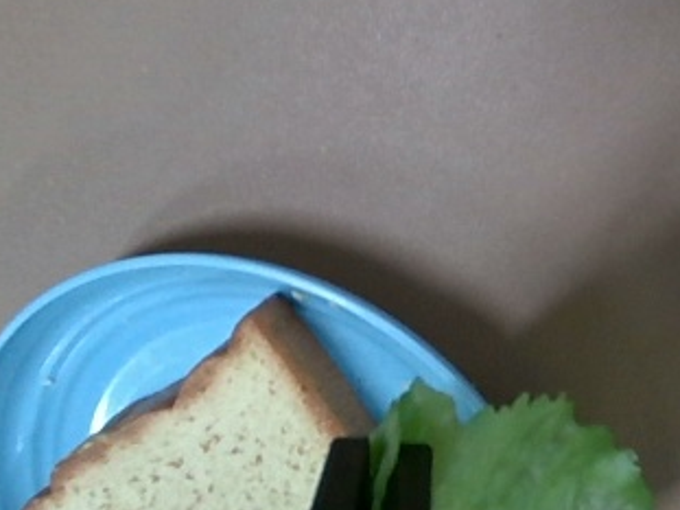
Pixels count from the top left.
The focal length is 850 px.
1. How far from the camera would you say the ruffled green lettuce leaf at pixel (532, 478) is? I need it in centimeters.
Around 18.6 centimeters.
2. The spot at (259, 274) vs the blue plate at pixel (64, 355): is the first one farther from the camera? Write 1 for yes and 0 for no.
0
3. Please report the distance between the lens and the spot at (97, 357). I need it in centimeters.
Close to 28.2 centimeters.
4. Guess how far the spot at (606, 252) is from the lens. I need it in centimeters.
The camera is 22.1 centimeters from the spot at (606, 252).
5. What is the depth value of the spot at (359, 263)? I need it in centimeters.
Roughly 25.0 centimeters.
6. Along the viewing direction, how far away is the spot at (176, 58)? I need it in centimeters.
Somewhere near 24.9 centimeters.
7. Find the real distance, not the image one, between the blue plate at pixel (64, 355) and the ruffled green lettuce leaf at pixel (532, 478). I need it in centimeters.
Best guess: 16.2 centimeters.
